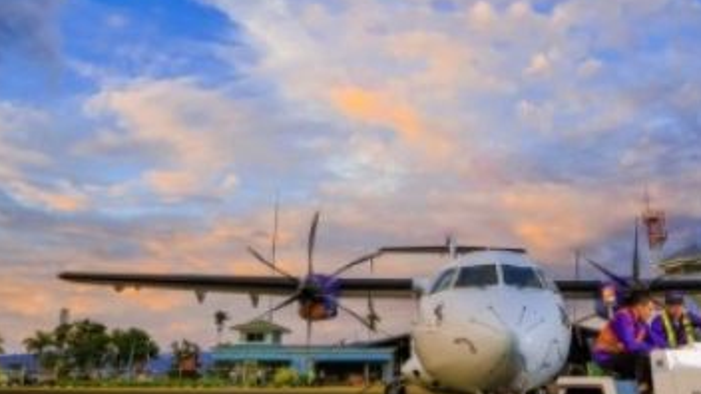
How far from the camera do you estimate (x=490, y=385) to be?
1233cm

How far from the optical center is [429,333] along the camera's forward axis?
14071 millimetres

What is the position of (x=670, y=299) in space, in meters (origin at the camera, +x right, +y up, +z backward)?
(3.97, -1.28, -8.70)

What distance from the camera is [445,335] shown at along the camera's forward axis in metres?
13.1

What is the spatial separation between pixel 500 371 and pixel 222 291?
17185 millimetres

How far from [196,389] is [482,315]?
4580 centimetres

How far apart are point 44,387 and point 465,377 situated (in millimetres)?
54457

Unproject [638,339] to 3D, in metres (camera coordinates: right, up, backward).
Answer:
(3.45, -1.71, -8.41)

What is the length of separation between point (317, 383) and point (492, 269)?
198 ft

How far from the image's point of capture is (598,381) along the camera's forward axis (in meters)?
8.44

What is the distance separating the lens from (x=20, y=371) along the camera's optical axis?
247ft

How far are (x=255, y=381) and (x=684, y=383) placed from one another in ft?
222

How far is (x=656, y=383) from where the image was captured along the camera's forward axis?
7692mm

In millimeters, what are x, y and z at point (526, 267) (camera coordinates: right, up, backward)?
(3434, -1386, -13956)

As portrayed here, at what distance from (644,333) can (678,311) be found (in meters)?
0.56

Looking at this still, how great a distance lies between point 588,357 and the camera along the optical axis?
18501 millimetres

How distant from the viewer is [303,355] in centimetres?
7966

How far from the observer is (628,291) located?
1970cm

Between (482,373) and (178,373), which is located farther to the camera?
(178,373)
